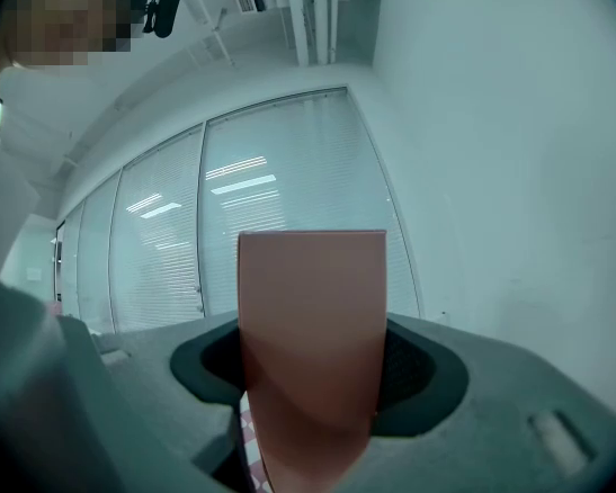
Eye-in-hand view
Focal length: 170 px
Q1. camera to the surface at <385, 139> longer than camera to the surface at <264, 240>? Reply YES or NO.
A1. YES

Q2. camera to the surface at <426, 194> longer than camera to the surface at <279, 347>? Reply YES or NO.
A2. YES

Q3. camera to the surface at <461, 311> longer than camera to the surface at <322, 84>? Reply YES or NO.
A3. NO

